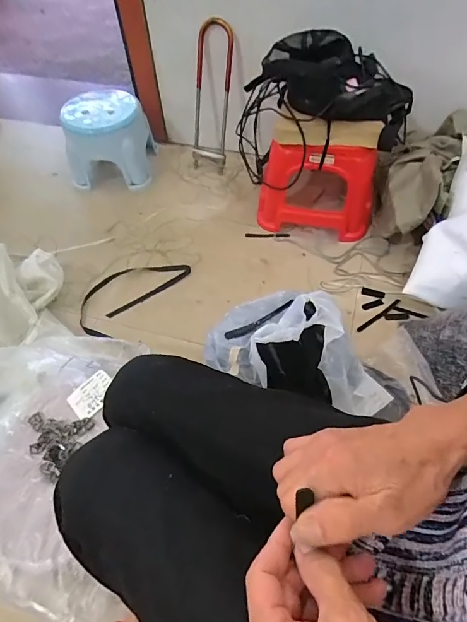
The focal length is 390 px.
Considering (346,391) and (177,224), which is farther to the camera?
(177,224)

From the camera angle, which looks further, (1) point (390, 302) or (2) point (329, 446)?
(1) point (390, 302)

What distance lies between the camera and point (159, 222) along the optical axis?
1142 mm

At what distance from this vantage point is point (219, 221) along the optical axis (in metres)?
1.156

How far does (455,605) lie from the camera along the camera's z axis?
201 mm

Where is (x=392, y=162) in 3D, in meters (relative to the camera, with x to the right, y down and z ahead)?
(0.432, -0.403, 1.051)

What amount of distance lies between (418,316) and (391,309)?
0.064 m

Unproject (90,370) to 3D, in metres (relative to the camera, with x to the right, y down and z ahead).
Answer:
(-0.247, 0.103, 0.669)

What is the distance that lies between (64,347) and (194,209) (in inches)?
23.65

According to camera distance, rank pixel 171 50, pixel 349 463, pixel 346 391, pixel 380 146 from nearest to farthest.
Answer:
pixel 349 463
pixel 346 391
pixel 380 146
pixel 171 50

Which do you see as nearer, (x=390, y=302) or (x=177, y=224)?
(x=390, y=302)

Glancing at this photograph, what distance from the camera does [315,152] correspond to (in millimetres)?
934

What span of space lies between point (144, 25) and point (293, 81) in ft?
1.716

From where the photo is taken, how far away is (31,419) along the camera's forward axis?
2.027 ft

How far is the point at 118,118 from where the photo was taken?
1.121 m

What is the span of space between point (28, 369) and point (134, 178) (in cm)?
77.2

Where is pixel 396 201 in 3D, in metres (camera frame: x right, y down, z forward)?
(0.399, -0.269, 0.951)

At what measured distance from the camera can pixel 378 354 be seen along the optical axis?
2.790ft

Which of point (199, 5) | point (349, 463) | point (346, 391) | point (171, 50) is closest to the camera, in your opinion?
point (349, 463)

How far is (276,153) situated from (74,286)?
0.628 meters

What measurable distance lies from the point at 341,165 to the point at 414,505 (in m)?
0.887

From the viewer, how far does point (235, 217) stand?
117.6cm

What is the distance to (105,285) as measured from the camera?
1.002 metres
